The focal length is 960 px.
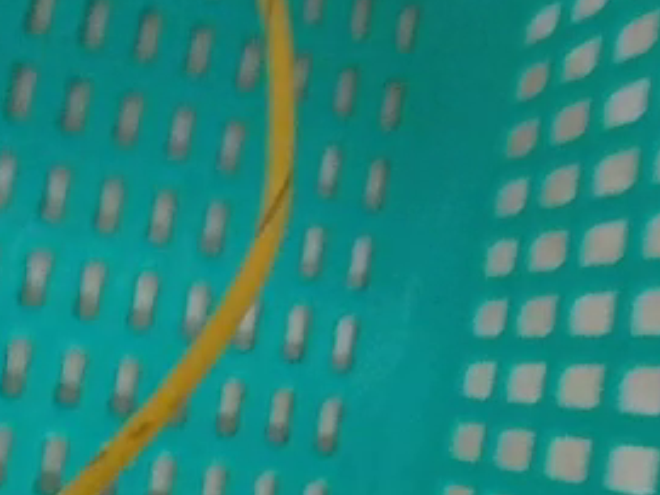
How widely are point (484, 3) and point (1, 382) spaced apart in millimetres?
107

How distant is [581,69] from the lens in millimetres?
159

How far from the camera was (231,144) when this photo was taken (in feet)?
0.571

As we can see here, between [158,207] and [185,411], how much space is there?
0.035m

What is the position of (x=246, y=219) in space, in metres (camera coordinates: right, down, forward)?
(-0.014, -0.004, 0.170)

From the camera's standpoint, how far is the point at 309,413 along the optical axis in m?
0.167

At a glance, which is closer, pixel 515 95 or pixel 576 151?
pixel 576 151

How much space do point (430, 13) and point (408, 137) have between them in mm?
23

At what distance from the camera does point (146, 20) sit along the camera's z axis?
17.4 cm

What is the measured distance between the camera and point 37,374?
16.1 cm

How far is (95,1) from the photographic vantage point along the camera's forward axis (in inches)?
6.78

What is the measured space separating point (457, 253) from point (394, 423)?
33 mm

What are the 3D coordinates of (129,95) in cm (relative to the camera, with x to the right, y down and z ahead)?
(-3.4, -2.6, 17.1)

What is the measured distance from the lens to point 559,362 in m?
0.143

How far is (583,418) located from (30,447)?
90 millimetres

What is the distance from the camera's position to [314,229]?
0.570 ft

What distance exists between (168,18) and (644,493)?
112mm

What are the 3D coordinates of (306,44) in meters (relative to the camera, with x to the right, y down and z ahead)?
(-0.004, -0.036, 0.176)

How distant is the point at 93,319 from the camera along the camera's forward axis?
163mm
